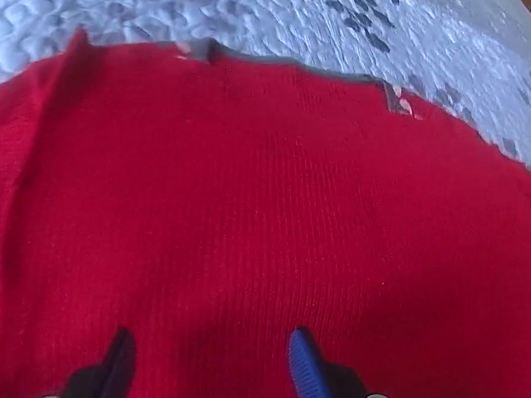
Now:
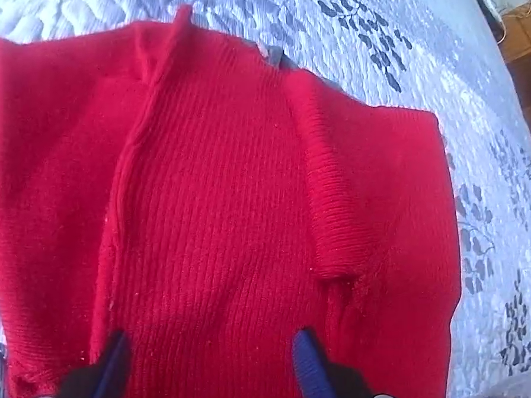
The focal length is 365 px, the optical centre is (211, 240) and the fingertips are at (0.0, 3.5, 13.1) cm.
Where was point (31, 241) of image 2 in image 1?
out of view
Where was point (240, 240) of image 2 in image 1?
[151, 253]
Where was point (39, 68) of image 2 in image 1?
out of view
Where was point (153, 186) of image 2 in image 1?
[37, 221]
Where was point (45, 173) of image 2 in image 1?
out of view
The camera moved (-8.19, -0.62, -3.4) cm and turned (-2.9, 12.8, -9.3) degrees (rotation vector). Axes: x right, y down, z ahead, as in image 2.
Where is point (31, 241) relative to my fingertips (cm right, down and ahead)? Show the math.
Same point in image 1: out of view, so can't triangulate
Estimated depth ≈ 13.6 cm
Right of the camera ≈ -7.4 cm
Down from the camera ≈ 0.1 cm
From the fingertips = (right, down, depth) - fingertips = (-7.4, 0.1, 13.6) - (0.0, 3.5, 13.1) = (-7.4, -3.4, 0.5) cm
Between the fingers? no
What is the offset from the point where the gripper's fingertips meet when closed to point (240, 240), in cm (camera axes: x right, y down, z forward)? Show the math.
Same point in image 1: (151, 253)
Lens distortion: small
Without the rotation = (151, 253) rotated by (2.9, -12.8, 9.3) degrees = (63, 217)
Disparity in x = 63 - 240 = -177 px
Pixels from centre = 63 - 211 = -148 px
Depth = (focal length · move right - pixels from centre · move ahead) / disparity = (365 · (-8.19) - (-148) · (-3.4)) / (-177) = (-2989.35 - 503.2) / (-177) = -3492.55 / (-177) = 19.7 cm
Right of the camera = (x - centre x) · depth / focal length = (240 - 211) · 19.7 / 365 = 1.6 cm
Down from the camera = (y - centre y) · depth / focal length = (240 - 240) · 19.7 / 365 = 0.0 cm
From the fingertips = (right, down, depth) - fingertips = (1.6, 0.0, 19.7) - (0.0, 3.5, 13.1) = (1.6, -3.5, 6.6) cm
Between the fingers? no
